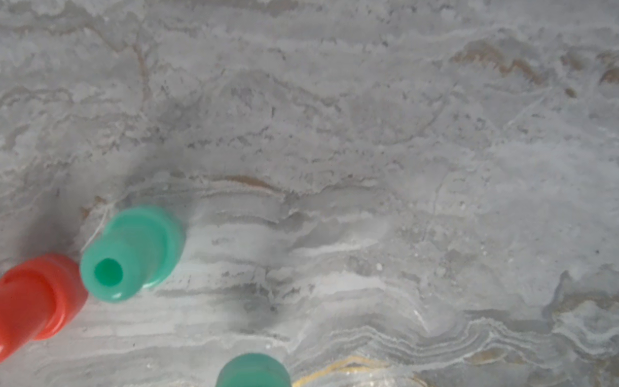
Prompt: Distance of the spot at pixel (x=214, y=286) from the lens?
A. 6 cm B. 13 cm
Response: B.

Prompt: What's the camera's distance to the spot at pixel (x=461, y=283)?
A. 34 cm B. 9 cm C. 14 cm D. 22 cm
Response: C.

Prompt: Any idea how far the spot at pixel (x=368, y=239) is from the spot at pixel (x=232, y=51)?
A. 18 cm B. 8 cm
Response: B.

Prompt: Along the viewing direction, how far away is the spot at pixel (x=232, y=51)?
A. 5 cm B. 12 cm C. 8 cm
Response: B.

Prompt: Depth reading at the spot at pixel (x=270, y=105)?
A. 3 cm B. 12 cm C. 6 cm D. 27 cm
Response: B.

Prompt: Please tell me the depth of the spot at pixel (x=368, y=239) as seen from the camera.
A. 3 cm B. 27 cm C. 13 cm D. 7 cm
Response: C.

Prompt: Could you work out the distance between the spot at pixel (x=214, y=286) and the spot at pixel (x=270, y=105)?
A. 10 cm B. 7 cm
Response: B.

